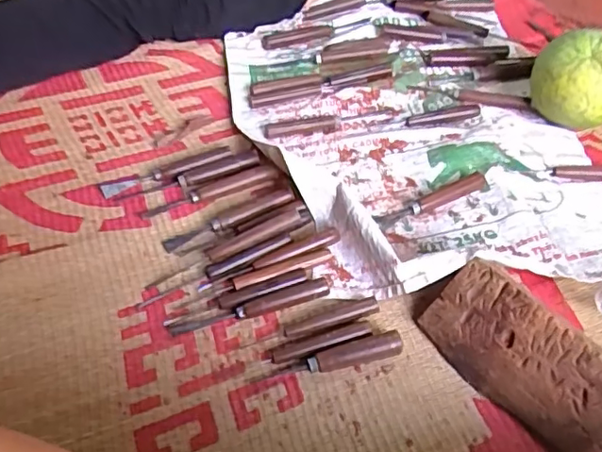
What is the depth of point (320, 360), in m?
0.566
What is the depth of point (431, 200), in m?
0.699
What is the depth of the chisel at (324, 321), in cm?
60.8
